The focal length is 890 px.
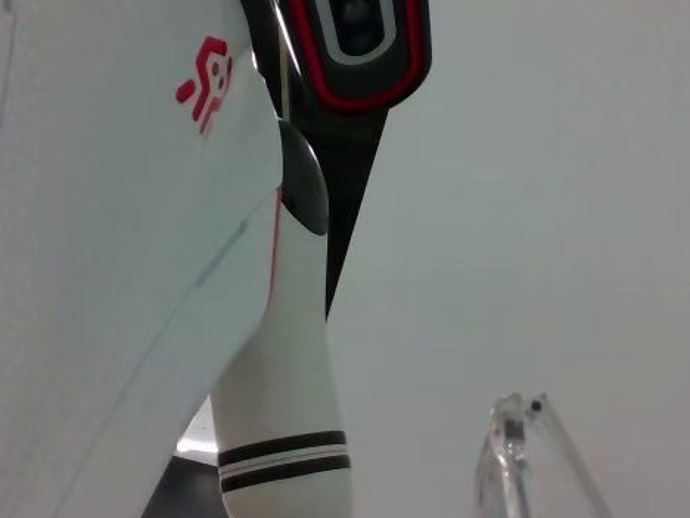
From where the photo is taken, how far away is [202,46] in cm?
26.1

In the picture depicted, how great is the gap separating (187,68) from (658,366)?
67.6 cm

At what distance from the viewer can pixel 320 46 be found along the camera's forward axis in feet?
1.021

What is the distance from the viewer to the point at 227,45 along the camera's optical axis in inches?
10.87

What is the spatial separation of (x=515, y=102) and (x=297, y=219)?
0.556 metres

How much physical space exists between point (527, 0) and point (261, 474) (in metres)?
0.747

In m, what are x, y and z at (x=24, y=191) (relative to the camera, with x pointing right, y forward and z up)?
(-0.075, 0.208, 0.016)

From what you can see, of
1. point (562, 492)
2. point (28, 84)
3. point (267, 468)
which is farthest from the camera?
point (562, 492)

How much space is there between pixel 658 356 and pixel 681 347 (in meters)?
0.023

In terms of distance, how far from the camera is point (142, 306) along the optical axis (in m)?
0.276

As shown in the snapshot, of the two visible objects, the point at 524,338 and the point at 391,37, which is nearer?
the point at 391,37

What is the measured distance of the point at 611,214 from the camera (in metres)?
0.899

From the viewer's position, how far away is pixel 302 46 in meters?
0.311

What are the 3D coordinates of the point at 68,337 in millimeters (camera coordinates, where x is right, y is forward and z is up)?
(-74, 238, -21)

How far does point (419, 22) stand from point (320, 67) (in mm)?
38

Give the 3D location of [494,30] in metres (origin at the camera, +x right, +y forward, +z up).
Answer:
(0.171, 1.017, 0.261)

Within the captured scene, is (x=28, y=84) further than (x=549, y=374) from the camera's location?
No

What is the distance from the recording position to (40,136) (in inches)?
8.20

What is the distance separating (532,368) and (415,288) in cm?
13.7

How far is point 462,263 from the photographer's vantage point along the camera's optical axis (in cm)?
89.4

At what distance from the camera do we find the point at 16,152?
203 mm

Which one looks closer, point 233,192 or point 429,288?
point 233,192

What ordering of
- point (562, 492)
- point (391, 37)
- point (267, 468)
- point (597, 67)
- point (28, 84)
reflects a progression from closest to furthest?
point (28, 84)
point (391, 37)
point (267, 468)
point (562, 492)
point (597, 67)
